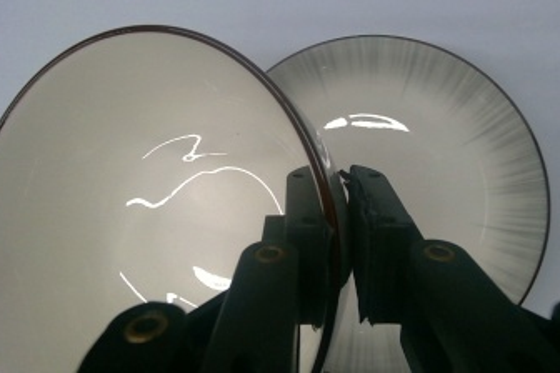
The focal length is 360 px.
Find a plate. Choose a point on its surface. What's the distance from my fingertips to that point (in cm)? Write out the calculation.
Where the fingertips would meet: at (331, 194), depth ≈ 11.2 cm
Plate: at (412, 117), depth ≈ 20.9 cm
Forward = object depth − fingertip depth = 20.9 − 11.2 = 9.7 cm
Right of the fingertips ≈ 5.4 cm
Down from the fingertips ≈ -3.9 cm
Distance = √(forward² + right² + down²) = √(9.7² + 5.4² + (-3.9)²) = 11.8 cm
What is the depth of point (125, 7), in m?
0.282
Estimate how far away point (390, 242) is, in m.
0.074
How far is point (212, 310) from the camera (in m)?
0.063
